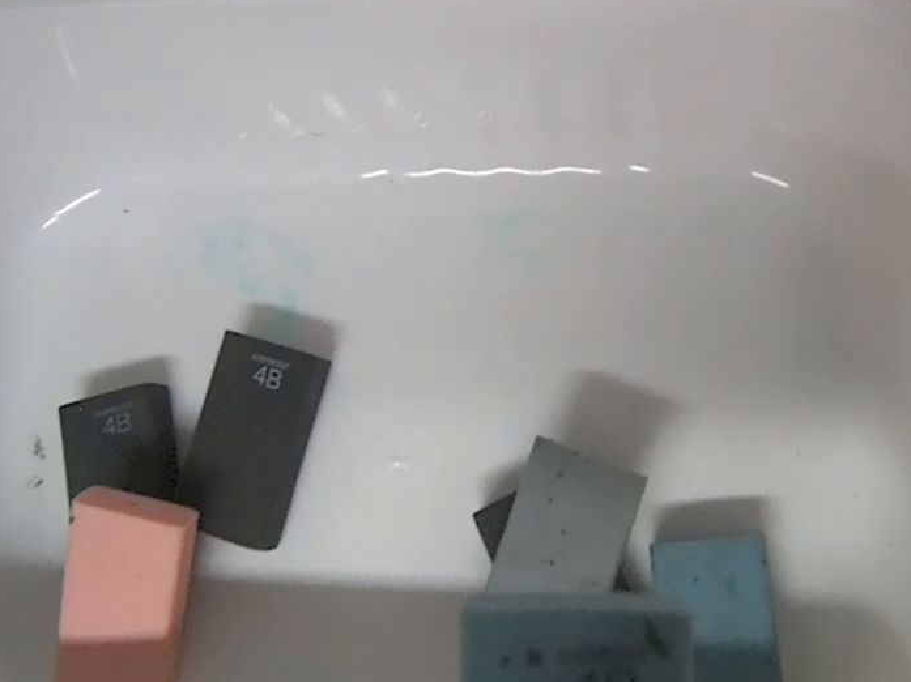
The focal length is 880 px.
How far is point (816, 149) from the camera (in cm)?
18.7
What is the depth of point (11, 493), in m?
0.225
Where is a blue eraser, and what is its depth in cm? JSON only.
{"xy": [712, 571], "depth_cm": 18.7}
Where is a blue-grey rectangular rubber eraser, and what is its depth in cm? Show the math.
Position in the image: (565, 533)
Edges: (508, 512), (622, 548)
Apparent size = sqrt((622 - 508)^2 + (548 - 512)^2) = 120 px
Actual size ≈ 2.5 cm
Distance from the camera = focal length * actual size / apparent size = 880 * 2.5 / 120 = 18.3 cm
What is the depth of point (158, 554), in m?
0.194
